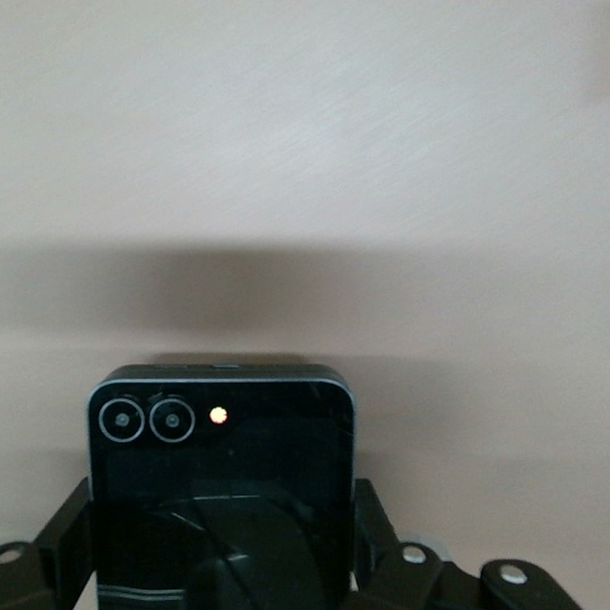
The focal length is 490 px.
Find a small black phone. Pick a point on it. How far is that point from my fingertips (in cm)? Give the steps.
Where the fingertips would meet: at (225, 496), depth ≈ 16.4 cm
Small black phone: at (223, 473), depth ≈ 12.9 cm
Ahead = object depth − fingertip depth = 12.9 − 16.4 = -3.5 cm
Right of the fingertips ≈ 0.1 cm
Down from the fingertips ≈ -1.9 cm
Straight-line distance = √(ahead² + right² + down²) = √((-3.5)² + 0.1² + (-1.9)²) = 4.0 cm
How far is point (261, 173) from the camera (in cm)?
15.8
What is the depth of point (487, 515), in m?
0.180
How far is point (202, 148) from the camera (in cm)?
15.7
